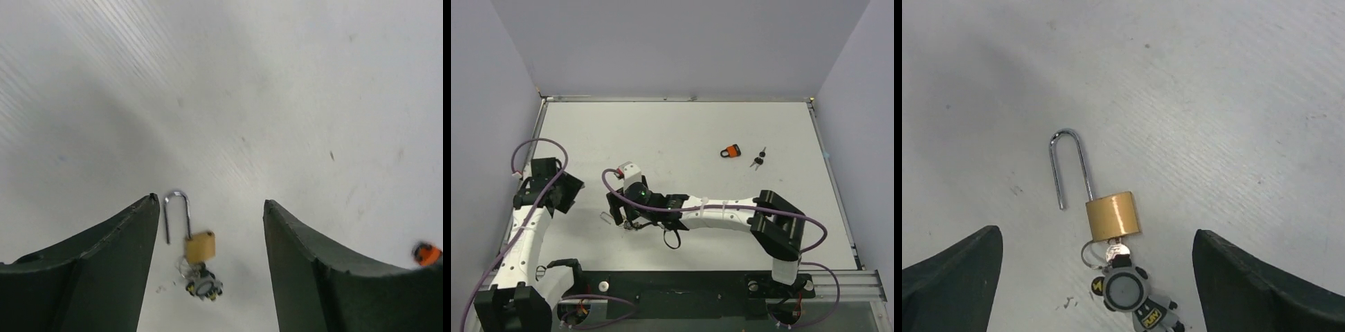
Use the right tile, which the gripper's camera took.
What distance is the small brass padlock at (x=1114, y=215) from the robot's fingertips, in inches?
3.4 inches.

Robot self-check: advance 1 inch in gripper direction; still short of the grey figure keychain at (x=1135, y=297)? True or false?
False.

how far left-right is the grey figure keychain at (x=1135, y=297) relative to the hand
Use inches.
Right 0.8 inches.

